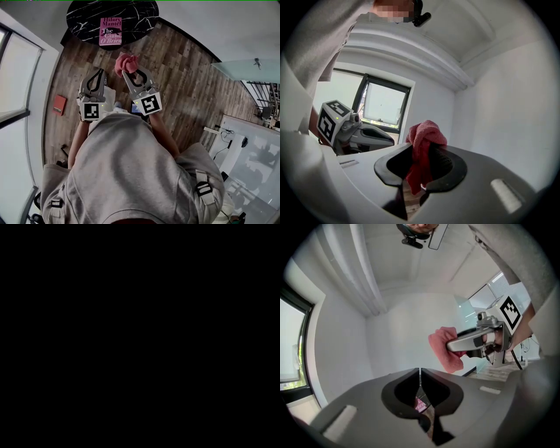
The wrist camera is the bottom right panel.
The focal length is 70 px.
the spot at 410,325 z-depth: 1.3 meters
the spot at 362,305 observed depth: 0.9 meters
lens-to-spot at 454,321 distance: 1.6 meters
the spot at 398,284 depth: 1.4 meters
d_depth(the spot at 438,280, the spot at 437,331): 1.4 meters
